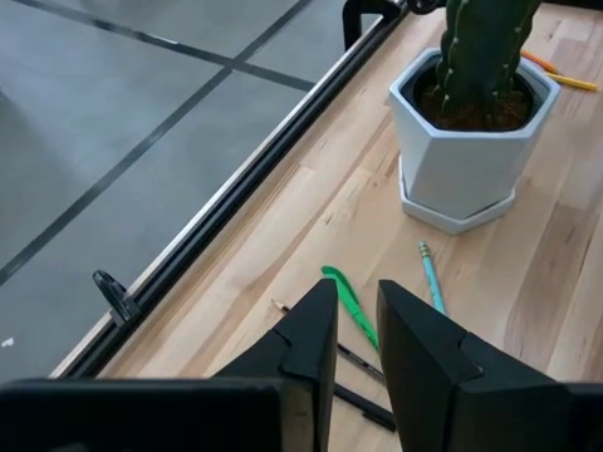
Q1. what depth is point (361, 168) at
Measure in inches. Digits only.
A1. 20.0

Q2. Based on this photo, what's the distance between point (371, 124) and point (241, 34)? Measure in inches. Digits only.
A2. 86.0

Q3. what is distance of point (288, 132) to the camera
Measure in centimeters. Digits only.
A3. 55.3

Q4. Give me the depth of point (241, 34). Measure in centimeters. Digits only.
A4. 243.9

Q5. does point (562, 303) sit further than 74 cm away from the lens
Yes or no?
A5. No.

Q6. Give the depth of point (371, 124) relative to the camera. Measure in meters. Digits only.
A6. 0.548

